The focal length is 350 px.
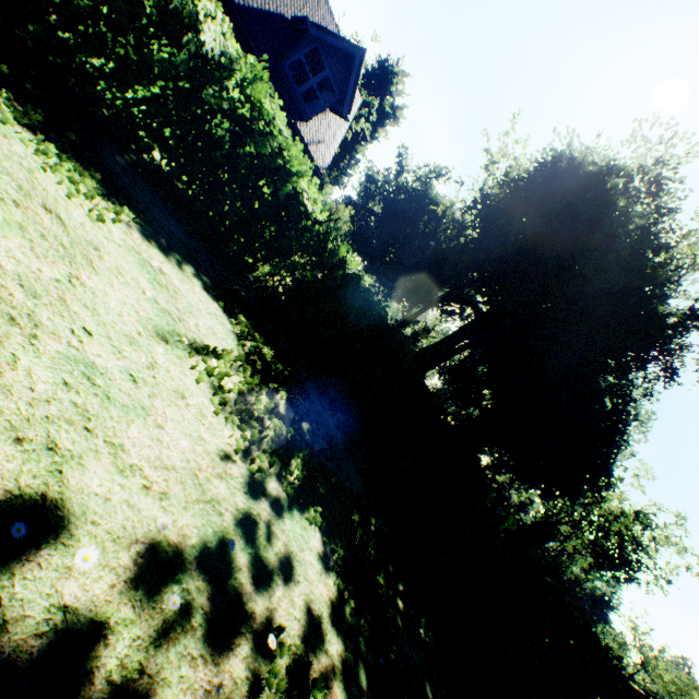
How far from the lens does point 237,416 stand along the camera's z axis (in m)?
3.78

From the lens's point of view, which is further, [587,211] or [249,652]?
[587,211]

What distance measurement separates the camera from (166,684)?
1702 mm

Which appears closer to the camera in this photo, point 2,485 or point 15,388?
point 2,485

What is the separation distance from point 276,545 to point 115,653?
5.42 ft

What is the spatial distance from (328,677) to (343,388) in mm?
7651

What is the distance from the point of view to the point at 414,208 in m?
58.5

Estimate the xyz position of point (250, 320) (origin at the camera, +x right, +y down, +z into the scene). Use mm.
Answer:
(-1781, -521, 6297)

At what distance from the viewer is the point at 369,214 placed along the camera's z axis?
206 ft

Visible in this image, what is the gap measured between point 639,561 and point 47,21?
237 feet

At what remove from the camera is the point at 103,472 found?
2012mm

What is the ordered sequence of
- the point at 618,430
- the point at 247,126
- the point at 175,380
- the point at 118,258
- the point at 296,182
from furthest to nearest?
the point at 618,430
the point at 296,182
the point at 247,126
the point at 118,258
the point at 175,380

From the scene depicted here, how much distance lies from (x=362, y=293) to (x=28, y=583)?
25.7ft

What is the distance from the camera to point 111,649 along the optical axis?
5.22ft

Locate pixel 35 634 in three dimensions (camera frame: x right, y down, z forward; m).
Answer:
(-1.26, 1.14, 1.40)

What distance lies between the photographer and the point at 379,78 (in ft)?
146

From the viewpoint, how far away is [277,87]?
13.0 metres

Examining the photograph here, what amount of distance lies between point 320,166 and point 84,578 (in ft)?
54.4

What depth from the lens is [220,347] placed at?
4.43 metres

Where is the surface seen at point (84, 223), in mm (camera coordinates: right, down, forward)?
(-2466, -1174, 3254)

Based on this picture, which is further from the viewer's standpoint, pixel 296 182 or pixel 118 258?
pixel 296 182

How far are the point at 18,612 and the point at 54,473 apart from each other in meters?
0.60

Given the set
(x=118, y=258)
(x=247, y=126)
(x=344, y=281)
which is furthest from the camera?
(x=344, y=281)
